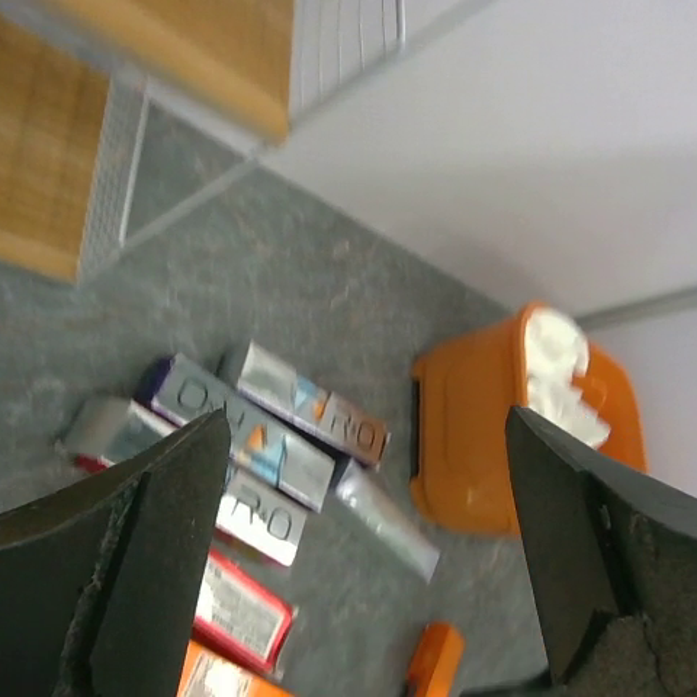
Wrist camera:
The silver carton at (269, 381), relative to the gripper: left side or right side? That's left.
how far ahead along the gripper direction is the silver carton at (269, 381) About 8.7 in along the axis.
